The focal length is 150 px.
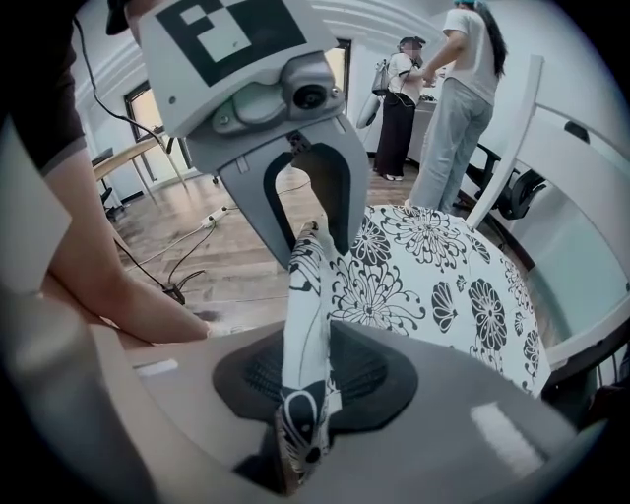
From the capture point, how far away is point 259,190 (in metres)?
0.088

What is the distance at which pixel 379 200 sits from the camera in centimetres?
114.7

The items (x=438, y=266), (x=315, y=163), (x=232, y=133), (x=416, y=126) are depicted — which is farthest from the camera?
(x=416, y=126)

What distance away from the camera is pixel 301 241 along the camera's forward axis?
0.117 meters

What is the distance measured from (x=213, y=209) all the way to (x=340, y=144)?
4.439ft

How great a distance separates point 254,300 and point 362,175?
2.078 feet

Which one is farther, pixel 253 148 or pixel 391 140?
pixel 391 140

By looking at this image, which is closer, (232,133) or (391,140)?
(232,133)

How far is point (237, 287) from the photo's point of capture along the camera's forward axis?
620 millimetres

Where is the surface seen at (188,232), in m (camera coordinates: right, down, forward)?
(-0.948, -0.118, 0.877)

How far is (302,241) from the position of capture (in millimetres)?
117

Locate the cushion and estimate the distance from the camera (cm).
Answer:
(433, 267), 17.6 cm

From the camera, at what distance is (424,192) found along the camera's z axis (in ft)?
2.805

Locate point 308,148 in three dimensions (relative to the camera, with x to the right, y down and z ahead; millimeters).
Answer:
(-6, -69, 89)

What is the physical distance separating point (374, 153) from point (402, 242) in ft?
7.801

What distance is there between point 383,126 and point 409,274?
1673mm

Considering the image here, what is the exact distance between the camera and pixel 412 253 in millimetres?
192

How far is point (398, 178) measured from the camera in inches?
56.78
